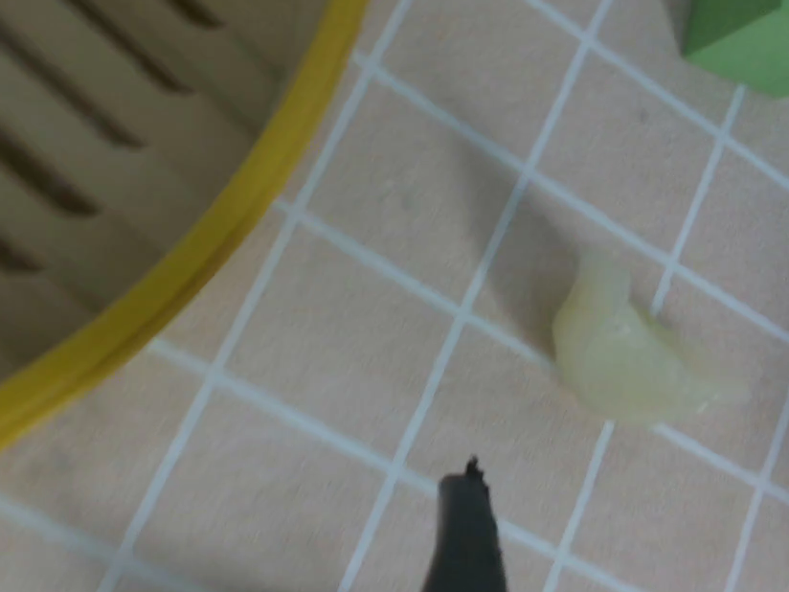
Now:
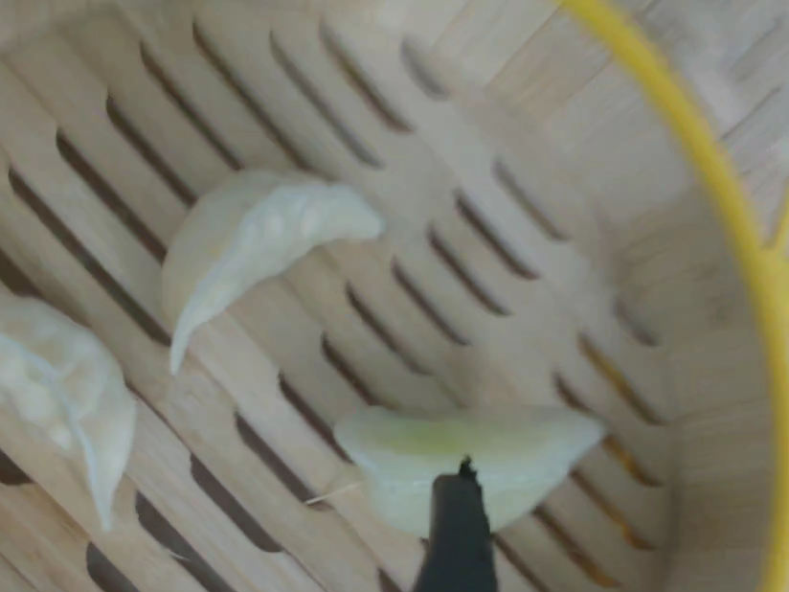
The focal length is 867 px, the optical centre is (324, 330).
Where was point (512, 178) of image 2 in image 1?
out of view
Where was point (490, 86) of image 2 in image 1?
out of view
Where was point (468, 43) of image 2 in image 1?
out of view
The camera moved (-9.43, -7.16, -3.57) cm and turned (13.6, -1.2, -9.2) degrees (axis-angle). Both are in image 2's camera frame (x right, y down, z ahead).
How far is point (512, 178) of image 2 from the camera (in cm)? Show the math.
Match in image 1: out of view, so can't triangulate
Estimated depth ~ 22.1 cm
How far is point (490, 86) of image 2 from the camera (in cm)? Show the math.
Match in image 1: out of view, so can't triangulate
Estimated depth ~ 22.4 cm
